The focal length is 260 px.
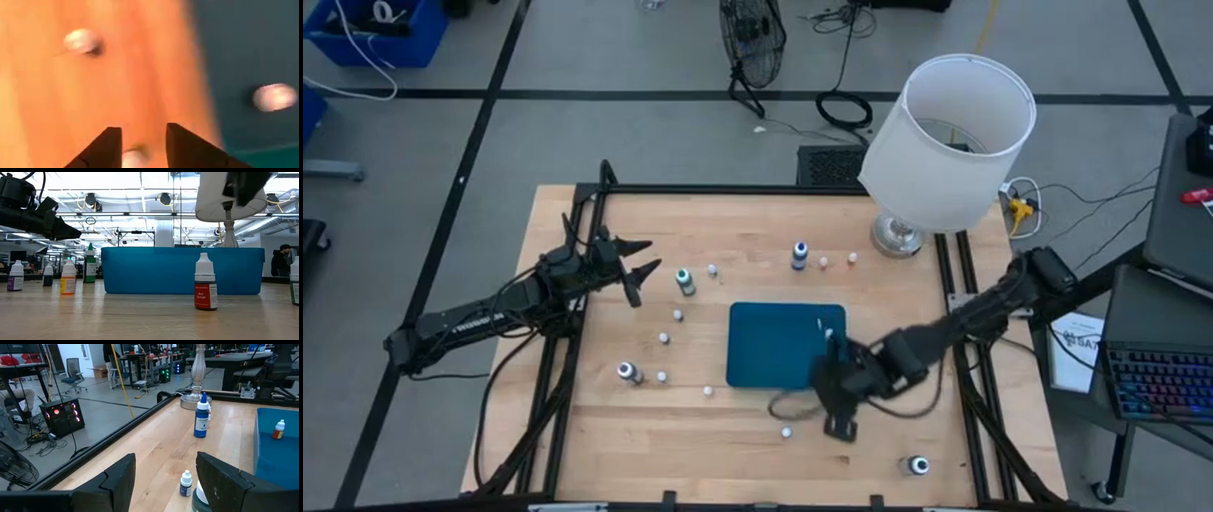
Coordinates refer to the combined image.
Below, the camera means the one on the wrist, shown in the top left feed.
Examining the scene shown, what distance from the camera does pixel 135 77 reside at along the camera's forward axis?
0.779 ft

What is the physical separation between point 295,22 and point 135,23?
0.130m

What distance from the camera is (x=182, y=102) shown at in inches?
9.14

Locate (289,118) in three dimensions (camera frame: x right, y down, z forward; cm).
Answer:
(11.1, 2.7, 22.3)

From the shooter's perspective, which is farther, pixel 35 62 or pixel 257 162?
pixel 35 62

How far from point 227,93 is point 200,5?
0.079 meters

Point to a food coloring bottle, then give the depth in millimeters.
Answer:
[134, 160], 219 millimeters

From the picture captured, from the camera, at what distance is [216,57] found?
230mm

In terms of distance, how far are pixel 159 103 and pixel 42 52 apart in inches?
4.90

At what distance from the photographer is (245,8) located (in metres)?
0.229

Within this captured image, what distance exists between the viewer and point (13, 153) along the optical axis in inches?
9.82

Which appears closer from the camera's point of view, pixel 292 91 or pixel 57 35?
pixel 292 91

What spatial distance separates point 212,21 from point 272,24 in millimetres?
47

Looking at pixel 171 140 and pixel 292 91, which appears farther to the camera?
pixel 292 91

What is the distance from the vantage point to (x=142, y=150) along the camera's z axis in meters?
0.235

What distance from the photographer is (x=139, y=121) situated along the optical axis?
0.774 feet

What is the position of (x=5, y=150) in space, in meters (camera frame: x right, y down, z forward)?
(-0.146, 0.068, 0.251)

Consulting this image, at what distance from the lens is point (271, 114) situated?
0.224 meters
